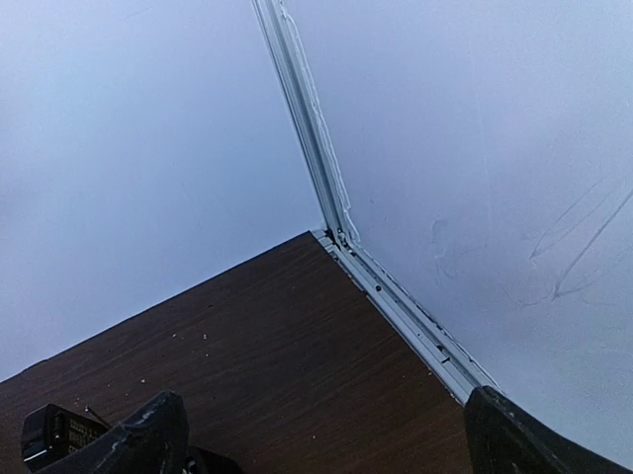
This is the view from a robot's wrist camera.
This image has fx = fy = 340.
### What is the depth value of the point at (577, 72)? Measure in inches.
4.5

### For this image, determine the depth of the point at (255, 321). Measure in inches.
17.2

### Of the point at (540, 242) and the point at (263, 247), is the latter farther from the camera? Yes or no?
Yes

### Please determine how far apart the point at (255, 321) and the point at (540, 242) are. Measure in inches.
14.1

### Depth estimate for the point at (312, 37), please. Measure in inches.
14.2

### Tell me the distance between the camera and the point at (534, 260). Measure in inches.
7.9

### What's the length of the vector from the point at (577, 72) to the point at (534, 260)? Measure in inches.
5.2

